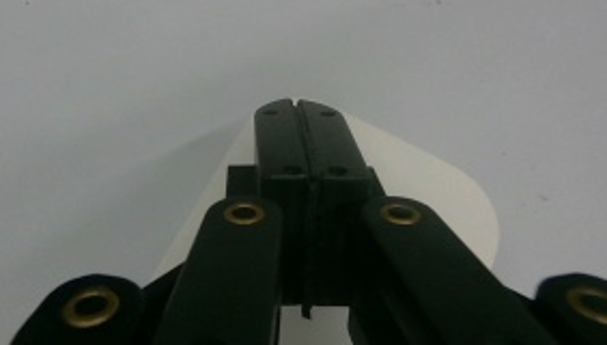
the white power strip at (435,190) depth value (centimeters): 12
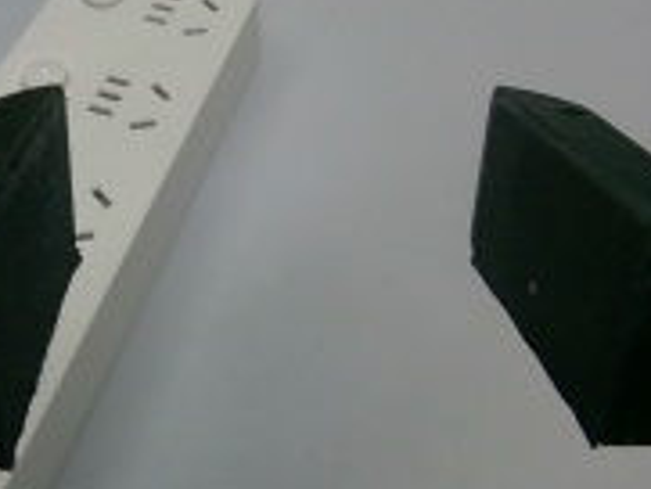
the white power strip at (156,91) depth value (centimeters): 24
